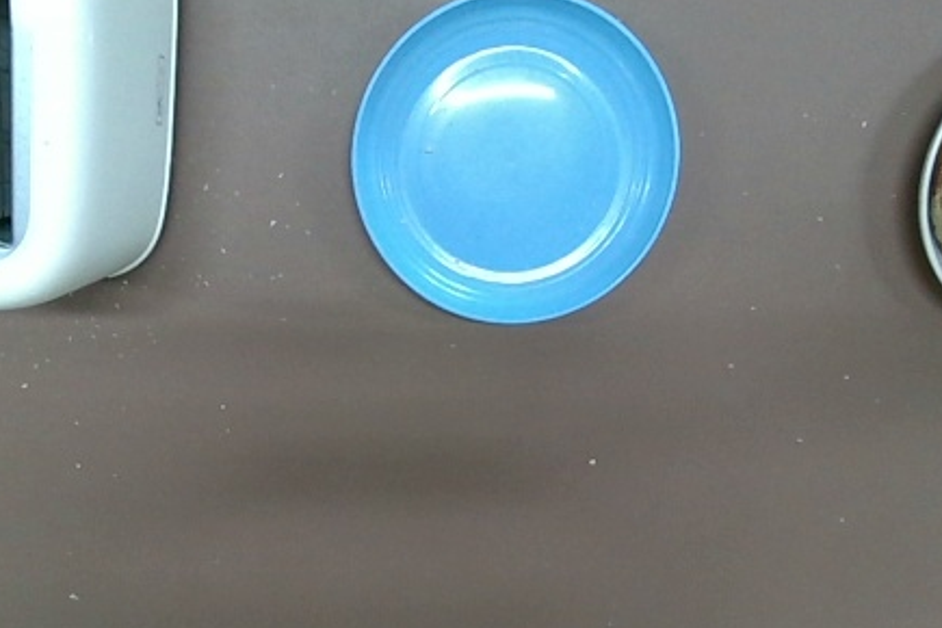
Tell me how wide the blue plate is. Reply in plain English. I'd put it at 7.7 inches.
